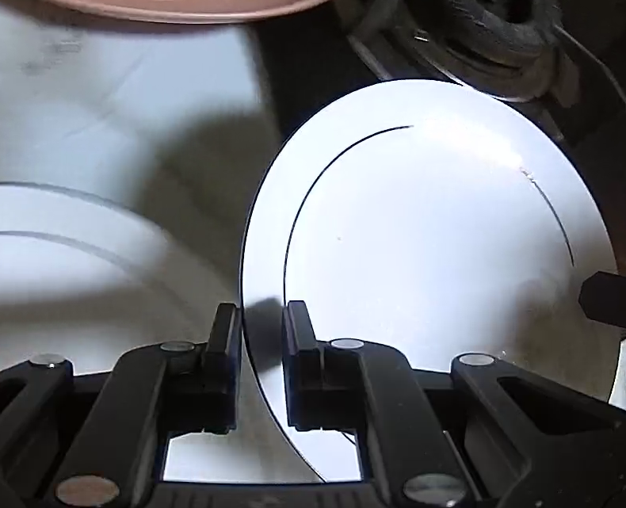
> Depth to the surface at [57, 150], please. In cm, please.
That's 23.3 centimeters.
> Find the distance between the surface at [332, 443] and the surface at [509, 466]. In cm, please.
Best guess: 9.4 centimeters.
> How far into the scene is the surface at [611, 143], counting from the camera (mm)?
Around 388 millimeters.
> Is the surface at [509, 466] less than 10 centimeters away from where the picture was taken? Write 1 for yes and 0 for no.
1
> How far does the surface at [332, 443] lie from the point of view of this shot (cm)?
Depth: 16.3 centimeters.
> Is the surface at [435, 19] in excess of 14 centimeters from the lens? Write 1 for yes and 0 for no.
1
